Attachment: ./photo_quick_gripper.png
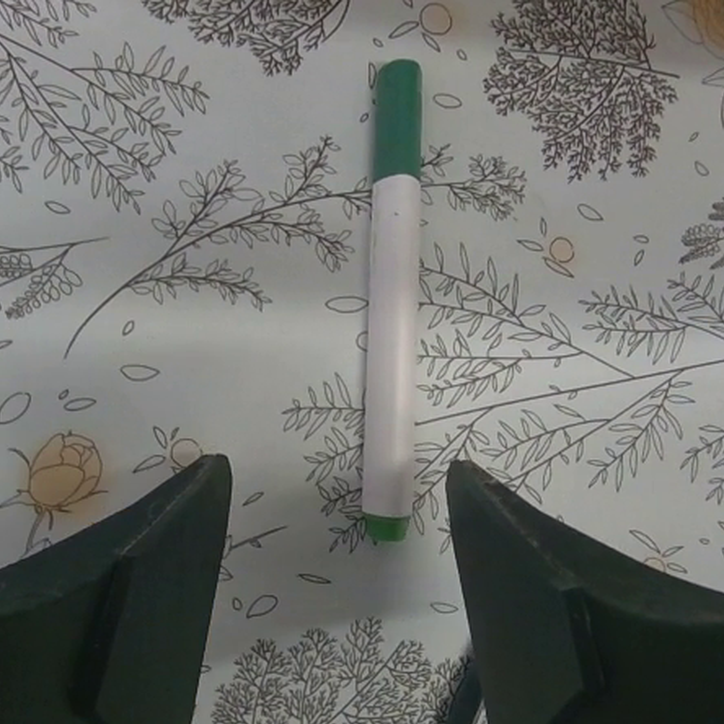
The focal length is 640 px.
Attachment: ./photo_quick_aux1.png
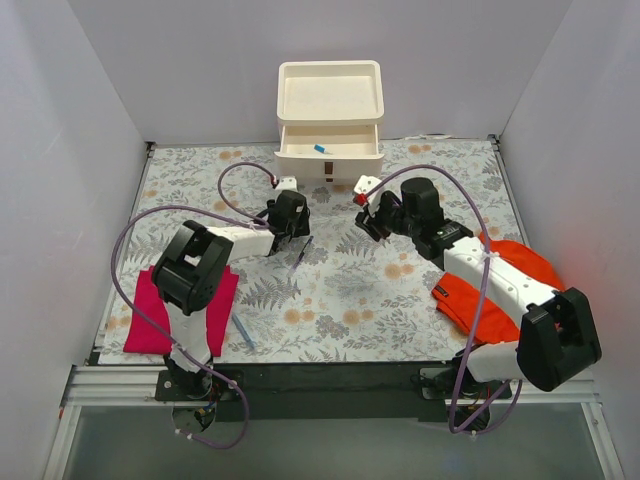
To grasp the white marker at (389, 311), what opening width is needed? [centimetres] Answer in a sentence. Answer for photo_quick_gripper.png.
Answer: The true width of the white marker at (389, 311) is 1.3 cm.
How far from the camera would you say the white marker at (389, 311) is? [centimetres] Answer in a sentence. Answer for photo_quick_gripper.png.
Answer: The estimated depth of the white marker at (389, 311) from the camera is 16.6 cm.
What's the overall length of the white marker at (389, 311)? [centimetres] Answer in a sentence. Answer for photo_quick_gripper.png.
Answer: In real life, the white marker at (389, 311) is about 12.5 cm long.
